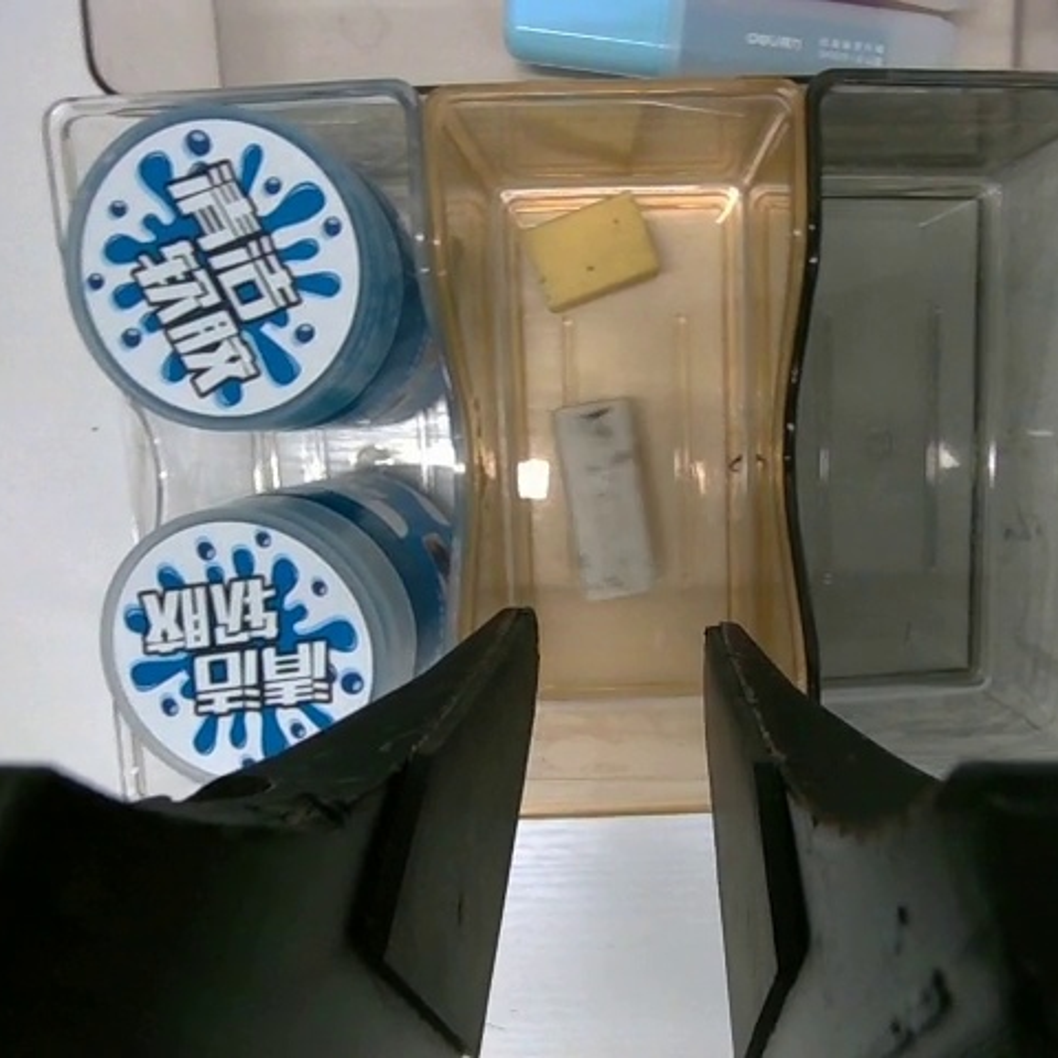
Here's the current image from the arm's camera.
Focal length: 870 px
Query: Let me know whether the yellowish stub at pixel <589, 250> exceeds 1cm in width. Return a boolean.
Result: True
Query: Let me know whether the grey stub at pixel <602, 499> exceeds 4cm in width. Return a boolean.
Result: False
Query: I'm curious how long the grey stub at pixel <602, 499> is.
Result: 5.5cm
Query: Length of the yellowish stub at pixel <589, 250> (longest side)?
Result: 3.3cm
Query: Report the point-to-point distance between the pale-blue bar at pixel <719, 31> and the organiser at pixel <787, 422>.
Result: 10.5cm
Query: So which is further, the grey stub at pixel <602, 499> or the organiser at pixel <787, 422>?
Result: The grey stub
